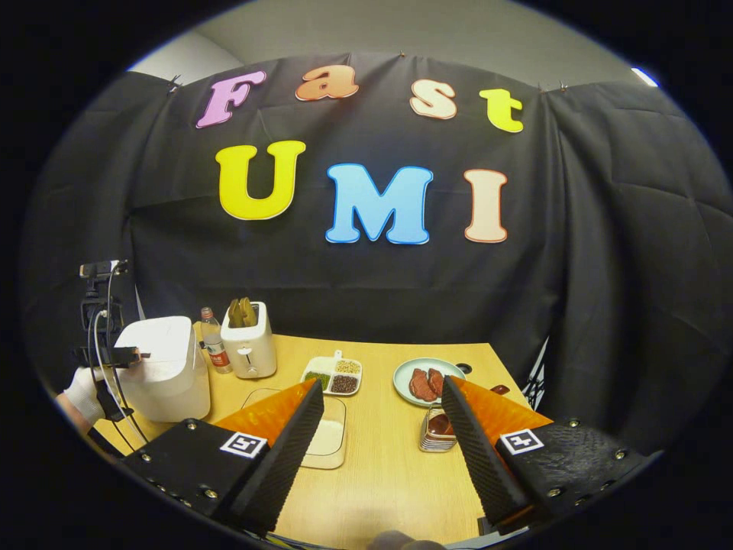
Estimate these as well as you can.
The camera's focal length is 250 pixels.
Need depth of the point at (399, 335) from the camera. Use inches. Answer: roughly 35.1 in
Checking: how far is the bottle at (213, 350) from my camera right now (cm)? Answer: roughly 52.3 cm
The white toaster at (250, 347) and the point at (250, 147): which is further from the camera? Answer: the point at (250, 147)
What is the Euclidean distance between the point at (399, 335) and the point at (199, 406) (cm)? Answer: roughly 72.3 cm
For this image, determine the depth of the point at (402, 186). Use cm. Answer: roughly 76.7 cm
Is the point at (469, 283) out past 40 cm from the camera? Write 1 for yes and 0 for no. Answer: 1
